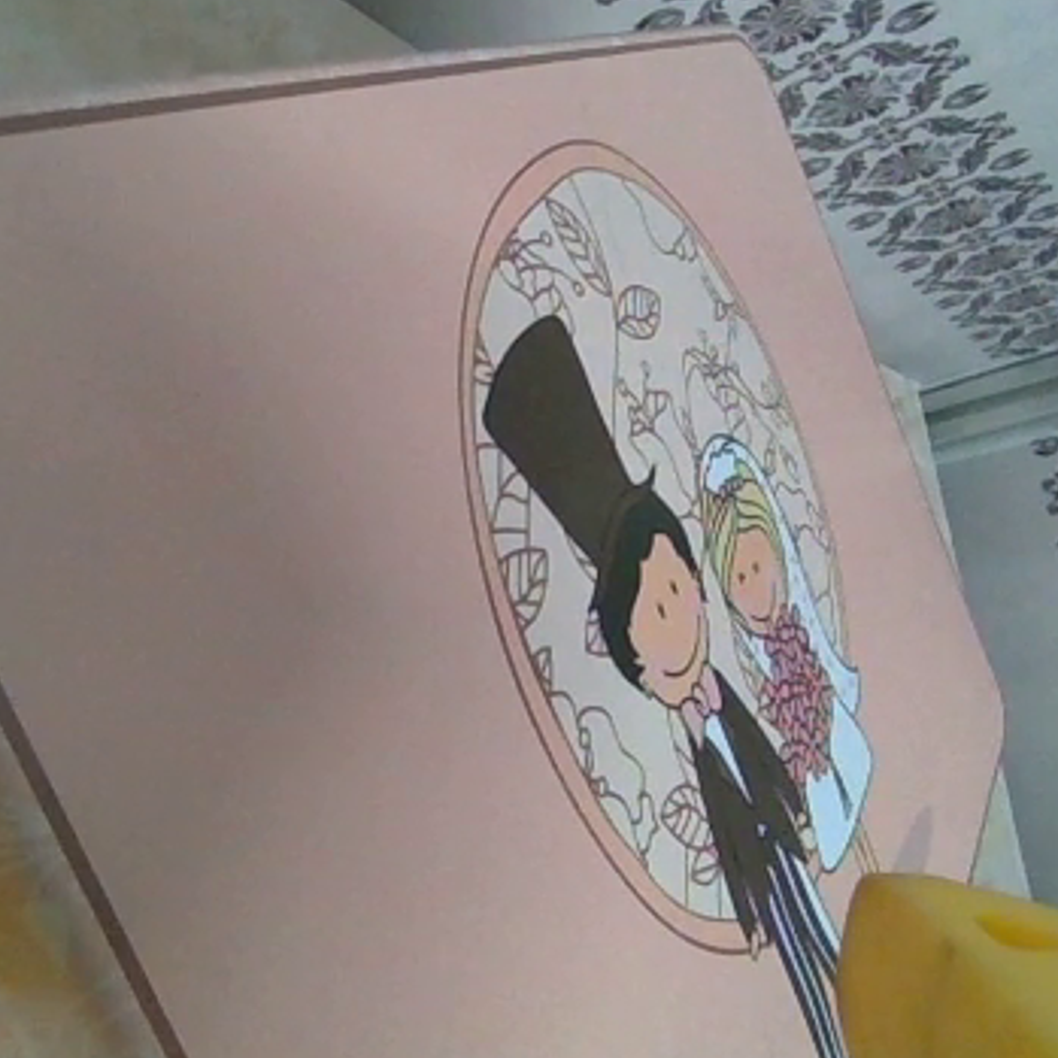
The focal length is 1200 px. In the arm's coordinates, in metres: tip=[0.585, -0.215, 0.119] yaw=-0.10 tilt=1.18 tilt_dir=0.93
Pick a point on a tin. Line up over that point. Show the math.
Tin: pixel (228, 519)
Going straight down, the gripper lands at: (316, 937)
Error right in the picture ≈ -0.013 m
Error up in the picture ≈ 0.033 m
Picture right, in the arm's axes = (cos(yaw), sin(yaw)) = (cos(-0.10), sin(-0.10)) = (0.995, -0.100)
Picture up, in the arm's axes = (-sin(yaw), cos(yaw)) = (0.100, 0.995)
Move = error right × picture right + error up × picture up = -0.013 × (0.995, -0.100) + 0.033 × (0.100, 0.995) = (-0.010, 0.034) m
Goal = tip + move = (0.585, -0.215) + (-0.010, 0.034) = (0.575, -0.181) m
Distance to move = √((-0.010)² + 0.034²) = 0.035 m
Lined up already (within 0.02 m)? 0.035 ≥ 0.02, so no
